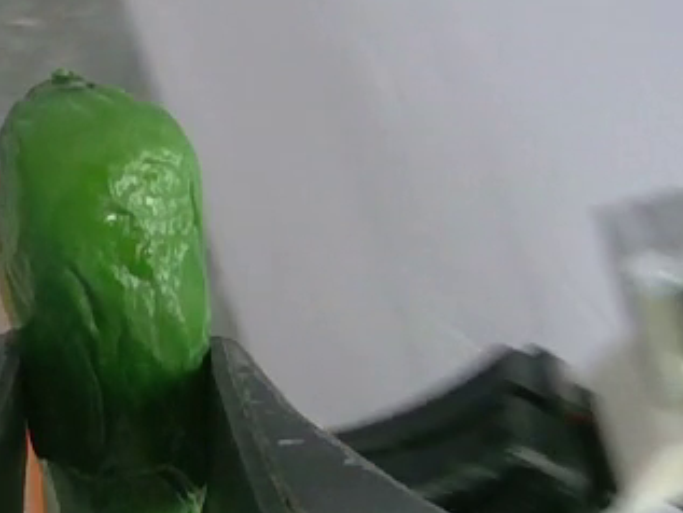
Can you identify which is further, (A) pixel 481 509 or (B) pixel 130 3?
(B) pixel 130 3

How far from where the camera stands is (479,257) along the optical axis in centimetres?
71.1

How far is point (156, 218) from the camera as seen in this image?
12.2cm

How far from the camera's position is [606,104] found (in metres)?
0.66

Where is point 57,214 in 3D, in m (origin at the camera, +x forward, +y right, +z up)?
(0.118, -0.037, 0.006)

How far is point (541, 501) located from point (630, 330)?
0.153ft

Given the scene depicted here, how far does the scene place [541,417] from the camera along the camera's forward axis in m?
0.26

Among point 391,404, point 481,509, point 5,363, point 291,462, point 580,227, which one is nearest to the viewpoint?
point 291,462

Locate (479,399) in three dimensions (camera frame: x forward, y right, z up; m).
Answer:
(0.266, 0.035, -0.039)

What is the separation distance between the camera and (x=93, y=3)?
69.6cm

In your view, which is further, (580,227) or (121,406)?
(580,227)

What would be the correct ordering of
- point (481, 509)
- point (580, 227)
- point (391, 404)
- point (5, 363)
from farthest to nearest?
point (391, 404) > point (580, 227) > point (481, 509) > point (5, 363)

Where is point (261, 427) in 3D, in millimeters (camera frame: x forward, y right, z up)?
(104, -9, -19)

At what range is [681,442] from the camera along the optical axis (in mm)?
240

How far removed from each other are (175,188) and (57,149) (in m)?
0.02

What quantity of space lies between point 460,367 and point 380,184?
0.15m

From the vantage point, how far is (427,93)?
2.308ft

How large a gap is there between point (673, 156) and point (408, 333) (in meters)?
0.22

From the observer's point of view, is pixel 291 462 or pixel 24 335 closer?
pixel 291 462

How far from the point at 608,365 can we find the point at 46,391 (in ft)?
0.57

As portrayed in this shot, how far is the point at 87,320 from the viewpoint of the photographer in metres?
0.12

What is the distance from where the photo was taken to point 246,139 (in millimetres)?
761
